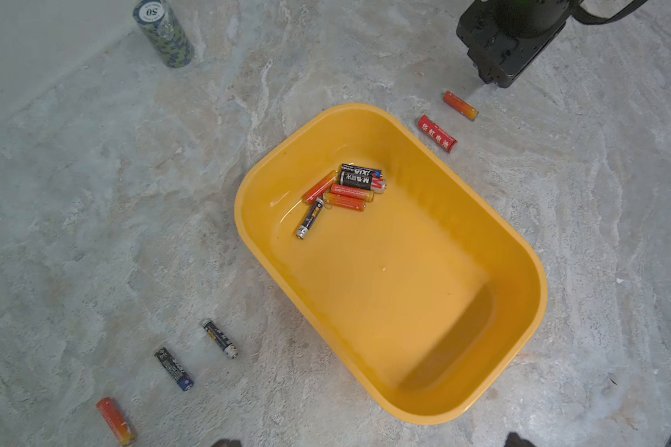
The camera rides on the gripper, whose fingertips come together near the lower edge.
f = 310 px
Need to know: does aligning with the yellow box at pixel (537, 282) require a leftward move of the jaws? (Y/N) N
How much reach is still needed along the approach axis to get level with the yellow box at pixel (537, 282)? 14.5 cm
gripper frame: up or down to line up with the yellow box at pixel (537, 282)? down
